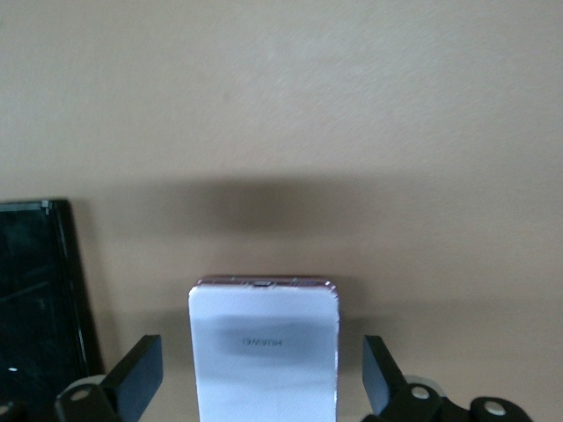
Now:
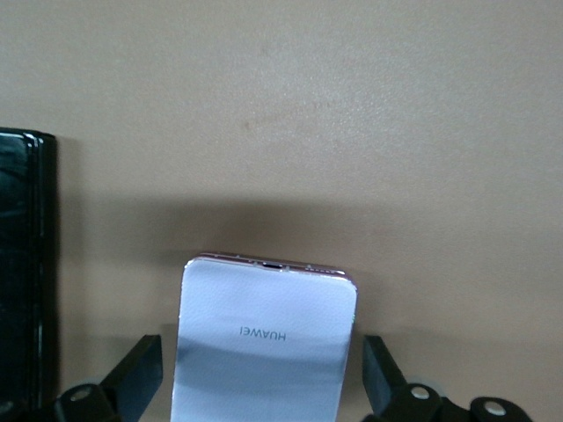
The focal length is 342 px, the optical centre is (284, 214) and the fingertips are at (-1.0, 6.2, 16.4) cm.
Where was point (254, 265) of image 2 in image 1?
[246, 286]
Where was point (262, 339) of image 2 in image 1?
[262, 347]
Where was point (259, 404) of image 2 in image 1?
[269, 399]
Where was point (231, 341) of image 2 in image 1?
[237, 351]
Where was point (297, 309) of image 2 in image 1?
[288, 319]
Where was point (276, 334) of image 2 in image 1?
[273, 341]
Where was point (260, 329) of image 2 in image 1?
[259, 338]
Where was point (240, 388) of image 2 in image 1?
[251, 387]
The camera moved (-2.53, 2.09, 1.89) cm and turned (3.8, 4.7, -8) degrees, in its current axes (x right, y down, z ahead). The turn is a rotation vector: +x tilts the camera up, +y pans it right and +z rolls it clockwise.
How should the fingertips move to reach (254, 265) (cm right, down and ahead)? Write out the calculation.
In image 1: (246, 286)
Lens distortion: small
Corrected for the turn = (246, 286) rotated by (-3.8, -4.7, 8) degrees = (205, 303)
Disparity in x = 205 - 254 = -49 px
Pixels from centre = 205 - 284 = -79 px
Depth = (focal length × move right - pixels from centre × move ahead) / disparity = (342 × (-2.53) - (-79) × 1.89) / (-49) = (-865.26 - (-149.31)) / (-49) = -715.95 / (-49) = 14.6 cm
Right of the camera = (x - centre x) × depth / focal length = (254 - 284) × 14.6 / 342 = -1.3 cm
Down from the camera = (y - centre y) × depth / focal length = (265 - 214) × 14.6 / 342 = 2.2 cm
Offset = (right, down, depth) - fingertips = (-1.3, 2.2, 14.6) - (-1.0, 6.2, 16.4) = (-0.3, -4.0, -1.8) cm
Is that point where the fingertips would close? no
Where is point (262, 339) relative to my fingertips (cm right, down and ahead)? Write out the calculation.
In image 1: (262, 347)
Lens distortion: small
Corrected for the turn = (262, 347) rotated by (-3.8, -4.7, 8) degrees = (212, 369)
Disparity in x = 212 - 262 = -50 px
Pixels from centre = 212 - 284 = -72 px
Depth = (focal length × move right - pixels from centre × move ahead) / disparity = (342 × (-2.53) - (-72) × 1.89) / (-50) = (-865.26 - (-136.08)) / (-50) = -729.18 / (-50) = 14.6 cm
Right of the camera = (x - centre x) × depth / focal length = (262 - 284) × 14.6 / 342 = -0.9 cm
Down from the camera = (y - centre y) × depth / focal length = (339 - 214) × 14.6 / 342 = 5.3 cm
Offset = (right, down, depth) - fingertips = (-0.9, 5.3, 14.6) - (-1.0, 6.2, 16.4) = (0.1, -0.9, -1.8) cm
Is that point where the fingertips would close? maybe
